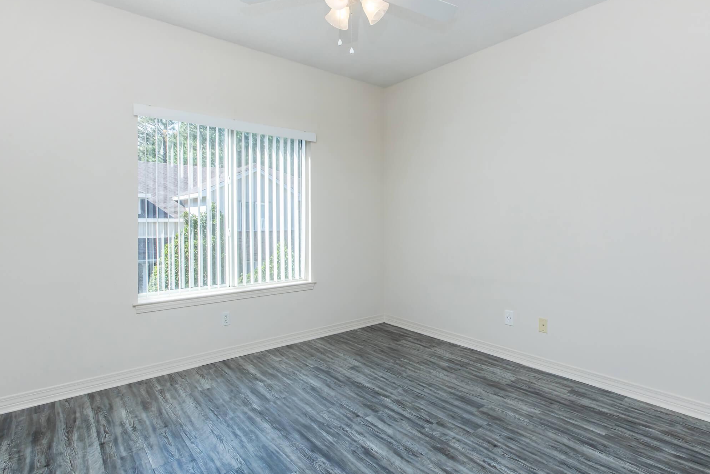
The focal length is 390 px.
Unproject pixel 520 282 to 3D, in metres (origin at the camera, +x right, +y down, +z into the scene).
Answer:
(1.40, 0.38, 3.21)

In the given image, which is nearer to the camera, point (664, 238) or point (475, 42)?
point (664, 238)

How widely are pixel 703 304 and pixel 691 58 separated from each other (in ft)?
4.93

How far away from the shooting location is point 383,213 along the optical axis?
454 cm

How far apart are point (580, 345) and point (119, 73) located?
13.0 ft

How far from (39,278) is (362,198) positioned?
2.85m

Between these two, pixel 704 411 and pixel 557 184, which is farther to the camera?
pixel 557 184

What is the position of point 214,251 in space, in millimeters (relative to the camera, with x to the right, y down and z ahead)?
(-1214, 121, 3408)

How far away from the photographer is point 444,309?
388cm

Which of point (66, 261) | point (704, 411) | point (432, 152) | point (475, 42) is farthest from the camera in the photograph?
point (432, 152)

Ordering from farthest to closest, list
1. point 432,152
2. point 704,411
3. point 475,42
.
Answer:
point 432,152 > point 475,42 > point 704,411

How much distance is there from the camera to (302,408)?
2.53m

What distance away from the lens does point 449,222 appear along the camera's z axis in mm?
3795

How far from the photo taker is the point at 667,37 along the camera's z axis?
2356 mm

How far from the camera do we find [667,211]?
2400 millimetres

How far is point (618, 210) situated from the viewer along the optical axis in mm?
2619

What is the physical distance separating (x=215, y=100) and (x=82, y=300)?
6.00 ft

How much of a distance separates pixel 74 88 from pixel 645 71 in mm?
3876

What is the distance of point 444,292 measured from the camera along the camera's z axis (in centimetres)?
387

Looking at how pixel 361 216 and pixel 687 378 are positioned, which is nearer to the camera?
pixel 687 378

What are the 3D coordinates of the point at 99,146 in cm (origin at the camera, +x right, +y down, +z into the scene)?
(-182, -65, 281)

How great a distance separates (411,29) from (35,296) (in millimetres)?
3280

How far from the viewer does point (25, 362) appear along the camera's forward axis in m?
2.60
